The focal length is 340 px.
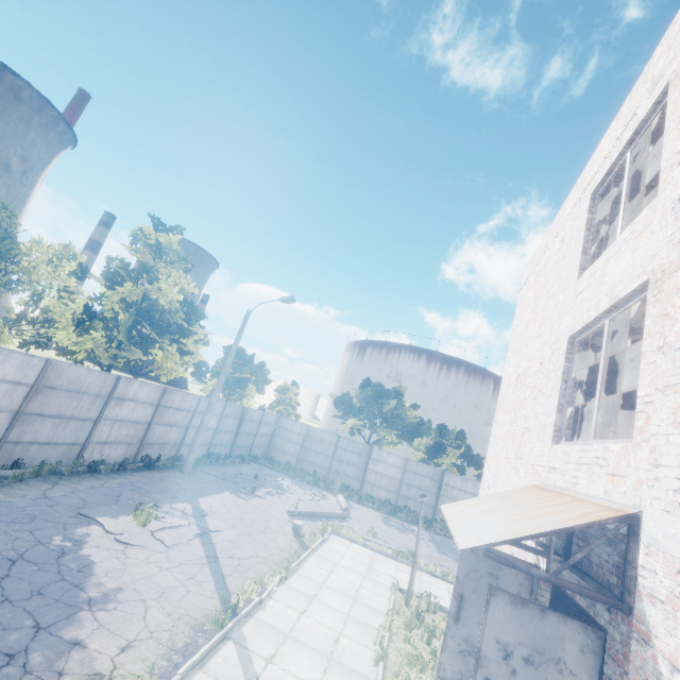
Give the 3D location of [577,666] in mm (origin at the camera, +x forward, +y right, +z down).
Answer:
(3598, 2513, 3457)

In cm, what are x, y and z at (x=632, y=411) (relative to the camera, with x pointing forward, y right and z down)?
(868, 747, 183)

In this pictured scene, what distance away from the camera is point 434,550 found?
57.7ft

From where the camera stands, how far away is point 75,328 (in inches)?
613

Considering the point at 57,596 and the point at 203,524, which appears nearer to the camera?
the point at 57,596

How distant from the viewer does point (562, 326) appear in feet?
24.2

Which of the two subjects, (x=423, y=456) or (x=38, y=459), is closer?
(x=38, y=459)

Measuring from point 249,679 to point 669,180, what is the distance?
10156 millimetres

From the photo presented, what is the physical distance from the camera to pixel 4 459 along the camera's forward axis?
10.8 m

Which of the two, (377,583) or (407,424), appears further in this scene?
(407,424)

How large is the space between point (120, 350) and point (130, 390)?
2408mm

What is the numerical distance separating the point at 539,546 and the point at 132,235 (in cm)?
2016

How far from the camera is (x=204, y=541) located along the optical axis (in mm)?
10477

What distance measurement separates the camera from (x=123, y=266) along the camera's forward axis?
620 inches

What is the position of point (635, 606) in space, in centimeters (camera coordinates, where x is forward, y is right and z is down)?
(302, 263, 237)

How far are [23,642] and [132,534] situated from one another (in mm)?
4247

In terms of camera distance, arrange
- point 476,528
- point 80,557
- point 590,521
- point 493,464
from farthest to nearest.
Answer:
point 493,464 > point 80,557 > point 476,528 > point 590,521

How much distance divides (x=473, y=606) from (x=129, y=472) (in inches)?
563

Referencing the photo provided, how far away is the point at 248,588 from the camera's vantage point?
8.34m

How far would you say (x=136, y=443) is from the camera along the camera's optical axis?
1569cm

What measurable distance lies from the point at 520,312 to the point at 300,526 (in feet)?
37.7

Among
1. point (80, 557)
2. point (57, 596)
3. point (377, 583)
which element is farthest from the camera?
point (377, 583)

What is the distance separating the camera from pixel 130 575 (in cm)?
769
